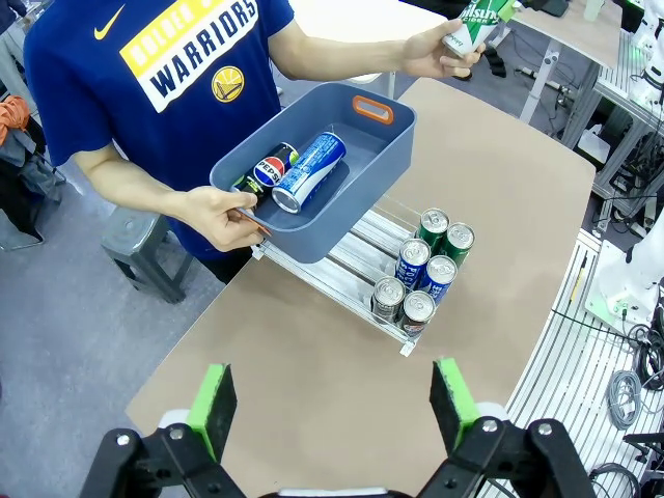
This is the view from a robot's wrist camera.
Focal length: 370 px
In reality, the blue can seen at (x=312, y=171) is 4.4 cm wide.
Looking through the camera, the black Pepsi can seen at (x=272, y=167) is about 53.9 cm away.
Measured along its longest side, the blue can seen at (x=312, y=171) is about 13.9 cm.
